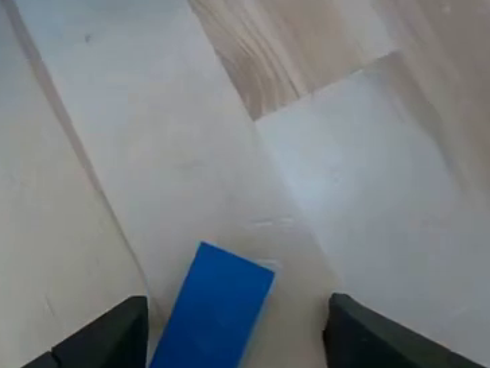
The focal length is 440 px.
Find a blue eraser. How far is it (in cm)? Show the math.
Location: (226, 283)
Endpoints: (163, 335), (238, 365)
Span in pixels = sqrt((238 - 163)^2 + (365 - 335)^2) = 81 px
True span ≈ 1.9 cm
Depth = focal length * true span / span in pixels = 440 * 1.9 / 81 = 10.3 cm
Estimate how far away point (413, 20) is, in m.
0.11
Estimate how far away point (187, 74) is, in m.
0.12
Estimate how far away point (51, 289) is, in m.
0.11
